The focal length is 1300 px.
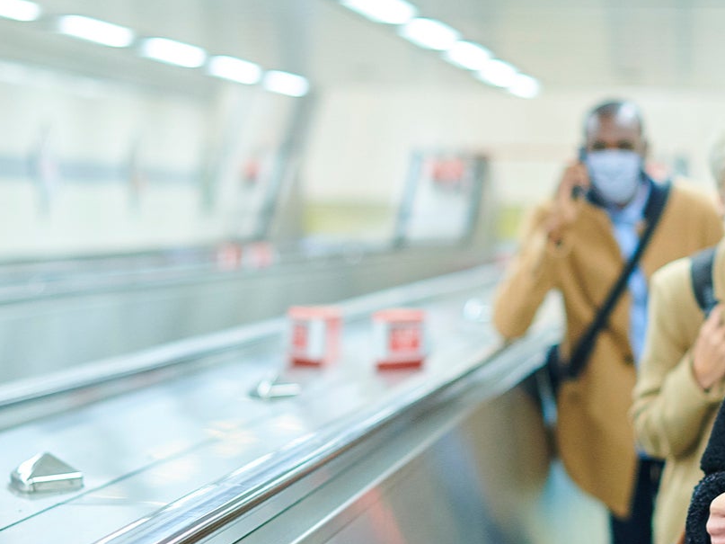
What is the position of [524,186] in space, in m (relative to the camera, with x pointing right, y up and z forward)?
(2.82, 1.48, 22.72)

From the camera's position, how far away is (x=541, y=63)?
38.7ft

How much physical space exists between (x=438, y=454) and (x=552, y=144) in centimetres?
1673

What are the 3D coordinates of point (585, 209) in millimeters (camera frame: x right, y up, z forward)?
(681, 192, 3966)

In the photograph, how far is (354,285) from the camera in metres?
14.7

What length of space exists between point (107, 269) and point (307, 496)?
9357 mm

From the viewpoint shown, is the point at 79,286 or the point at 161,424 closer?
the point at 161,424

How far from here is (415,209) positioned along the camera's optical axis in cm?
2161

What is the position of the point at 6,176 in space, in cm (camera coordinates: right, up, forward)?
(-339, 89, 1310)

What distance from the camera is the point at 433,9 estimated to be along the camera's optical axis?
867 cm

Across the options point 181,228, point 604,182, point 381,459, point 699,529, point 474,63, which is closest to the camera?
point 699,529

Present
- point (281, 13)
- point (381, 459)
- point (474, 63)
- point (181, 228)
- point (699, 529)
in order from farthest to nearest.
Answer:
1. point (181, 228)
2. point (474, 63)
3. point (281, 13)
4. point (381, 459)
5. point (699, 529)

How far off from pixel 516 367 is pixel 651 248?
106 centimetres

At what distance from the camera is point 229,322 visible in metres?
11.2

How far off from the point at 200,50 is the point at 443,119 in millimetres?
9729

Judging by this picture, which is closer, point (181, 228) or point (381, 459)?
point (381, 459)

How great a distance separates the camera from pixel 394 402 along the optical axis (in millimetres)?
3393

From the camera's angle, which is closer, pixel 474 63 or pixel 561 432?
pixel 561 432

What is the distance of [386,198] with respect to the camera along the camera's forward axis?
21393 mm

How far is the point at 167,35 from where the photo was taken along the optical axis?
33.8 ft

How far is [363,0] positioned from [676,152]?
1226 centimetres

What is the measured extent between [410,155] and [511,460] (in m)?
16.9

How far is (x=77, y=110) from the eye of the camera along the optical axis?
14.5 meters
